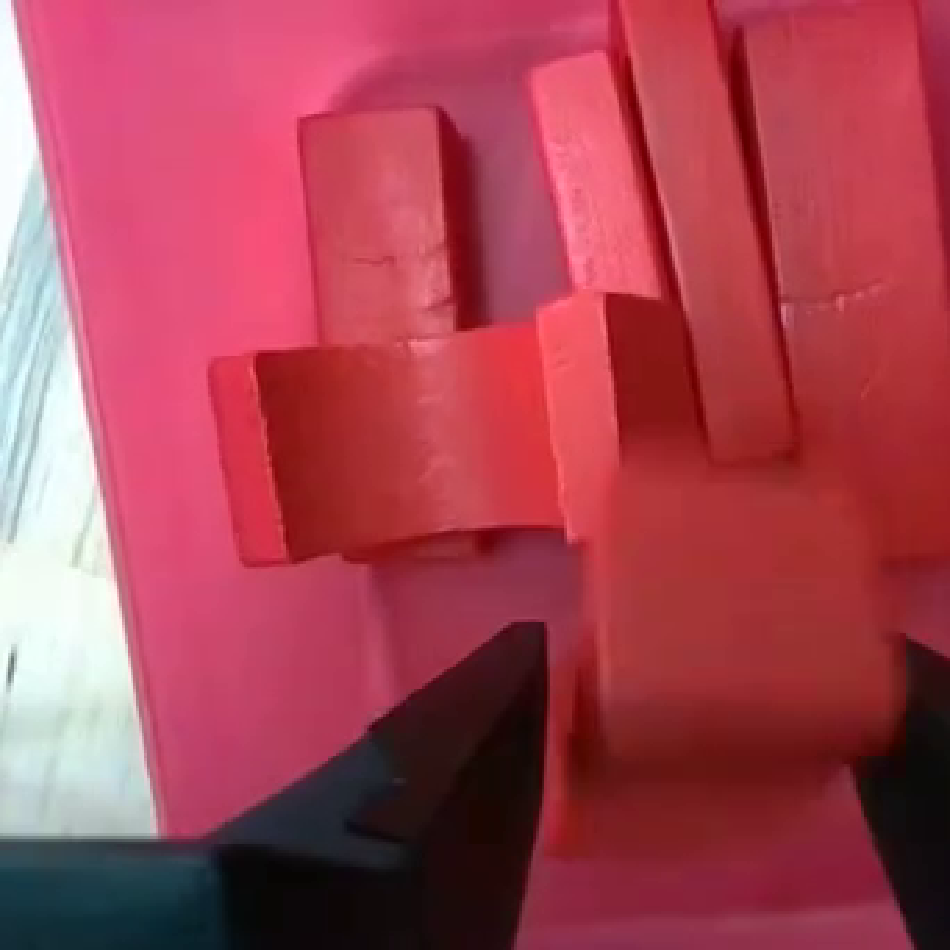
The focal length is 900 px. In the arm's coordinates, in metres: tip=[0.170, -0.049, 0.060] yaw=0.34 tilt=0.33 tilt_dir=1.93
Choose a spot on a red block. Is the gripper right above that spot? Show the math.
Red block: pixel (831, 59)
Where the gripper would land: (685, 665)
Offset right in the image ≈ 0.026 m
Offset up in the image ≈ 0.088 m
Image right, in the arm's axes = (cos(yaw), sin(yaw)) = (cos(0.34), sin(0.34)) = (0.943, 0.333)
Image up, in the arm's axes = (-sin(yaw), cos(yaw)) = (-0.333, 0.943)
Move = offset right × image right + offset up × image up = 0.026 × (0.943, 0.333) + 0.088 × (-0.333, 0.943) = (-0.005, 0.092) m
Goal = tip + move = (0.170, -0.049) + (-0.005, 0.092) = (0.165, 0.043) m
Length of the move = √((-0.005)² + 0.092²) = 0.092 m
Lined up (within 0.02 m)? 0.092 ≥ 0.02, so no
